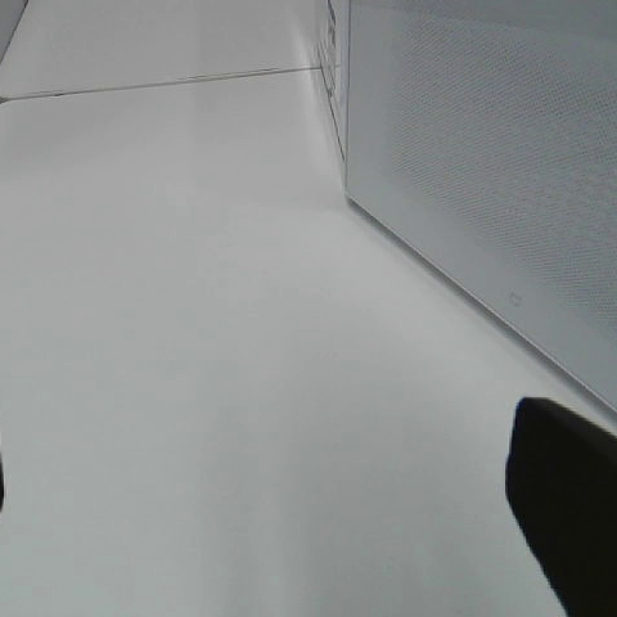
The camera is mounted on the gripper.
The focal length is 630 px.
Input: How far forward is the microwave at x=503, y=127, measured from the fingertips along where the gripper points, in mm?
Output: roughly 256mm
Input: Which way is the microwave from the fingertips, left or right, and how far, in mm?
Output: right: 140mm
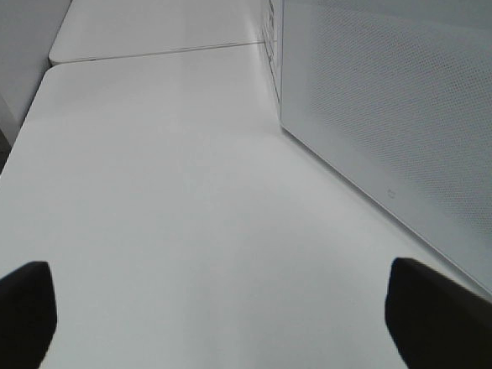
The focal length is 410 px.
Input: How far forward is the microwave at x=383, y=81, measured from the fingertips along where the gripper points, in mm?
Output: roughly 256mm
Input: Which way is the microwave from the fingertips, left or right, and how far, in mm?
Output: right: 140mm
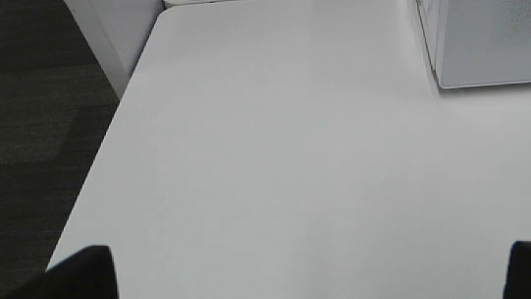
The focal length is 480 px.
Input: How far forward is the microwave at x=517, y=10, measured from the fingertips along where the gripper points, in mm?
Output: roughly 349mm
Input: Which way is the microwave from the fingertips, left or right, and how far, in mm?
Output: right: 189mm
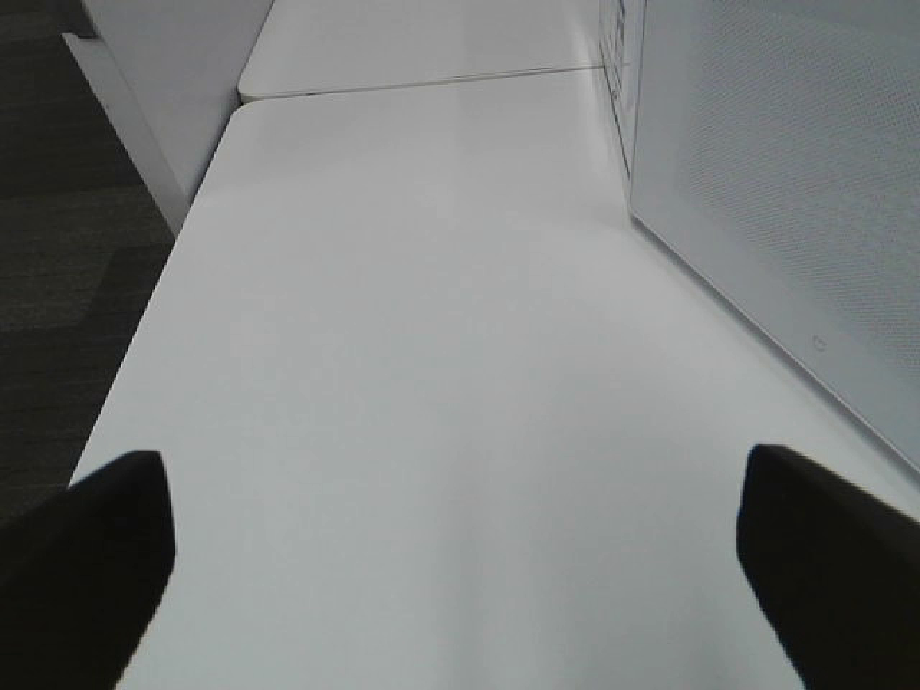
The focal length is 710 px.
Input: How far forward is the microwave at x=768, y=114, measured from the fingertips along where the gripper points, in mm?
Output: roughly 270mm
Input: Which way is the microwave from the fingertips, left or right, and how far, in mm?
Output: right: 161mm
